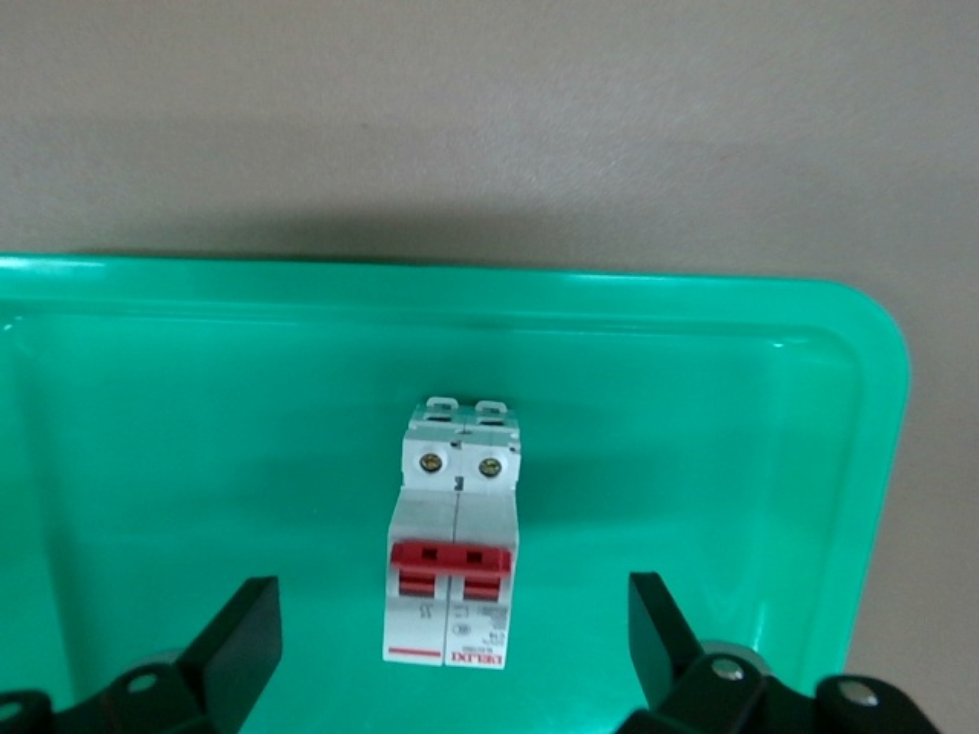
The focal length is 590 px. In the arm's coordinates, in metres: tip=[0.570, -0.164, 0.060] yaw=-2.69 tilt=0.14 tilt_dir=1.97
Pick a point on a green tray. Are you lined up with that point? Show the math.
Green tray: pixel (205, 413)
Where the gripper would land: (454, 584)
Error right in the picture ≈ -0.096 m
Error up in the picture ≈ 0.029 m
Picture right, in the arm's axes = (cos(yaw), sin(yaw)) = (cos(-2.69), sin(-2.69)) = (-0.900, -0.436)
Picture up, in the arm's axes = (-sin(yaw), cos(yaw)) = (0.436, -0.900)
Move = error right × picture right + error up × picture up = -0.096 × (-0.900, -0.436) + 0.029 × (0.436, -0.900) = (0.099, 0.016) m
Goal = tip + move = (0.570, -0.164) + (0.099, 0.016) = (0.669, -0.148) m
Length of the move = √(0.099² + 0.016²) = 0.100 m
Lined up (within 0.02 m)? 0.100 ≥ 0.02, so no
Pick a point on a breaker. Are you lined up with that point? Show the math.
Breaker: pixel (453, 523)
Where the gripper would land: (454, 584)
Error right in the picture ≈ -0.001 m
Error up in the picture ≈ 0.015 m
Picture right, in the arm's axes = (cos(yaw), sin(yaw)) = (cos(-2.69), sin(-2.69)) = (-0.900, -0.436)
Picture up, in the arm's axes = (-sin(yaw), cos(yaw)) = (0.436, -0.900)
Move = error right × picture right + error up × picture up = -0.001 × (-0.900, -0.436) + 0.015 × (0.436, -0.900) = (0.007, -0.013) m
Goal = tip + move = (0.570, -0.164) + (0.007, -0.013) = (0.577, -0.177) m
Length of the move = √(0.007² + (-0.013)²) = 0.015 m
Lined up (within 0.02 m)? 0.015 < 0.02, so yes
